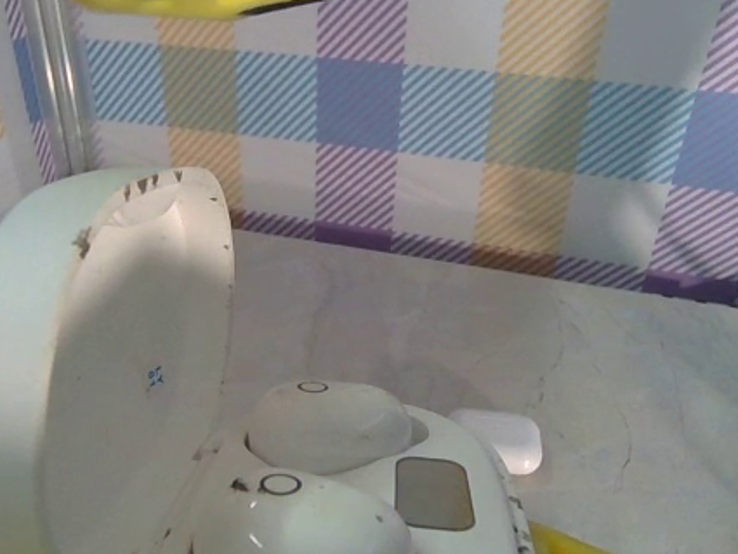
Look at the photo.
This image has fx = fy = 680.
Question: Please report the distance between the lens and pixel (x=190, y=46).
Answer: 714 mm

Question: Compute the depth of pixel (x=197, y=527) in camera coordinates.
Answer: 65 mm

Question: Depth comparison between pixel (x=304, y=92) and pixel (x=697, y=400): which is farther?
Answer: Pixel (x=304, y=92)

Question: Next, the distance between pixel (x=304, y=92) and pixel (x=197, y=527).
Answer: 678 mm

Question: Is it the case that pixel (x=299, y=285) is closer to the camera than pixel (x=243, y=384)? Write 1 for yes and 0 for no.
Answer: 0

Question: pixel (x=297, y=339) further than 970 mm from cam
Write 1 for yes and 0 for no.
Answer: 0

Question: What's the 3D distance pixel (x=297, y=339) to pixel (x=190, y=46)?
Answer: 365 mm

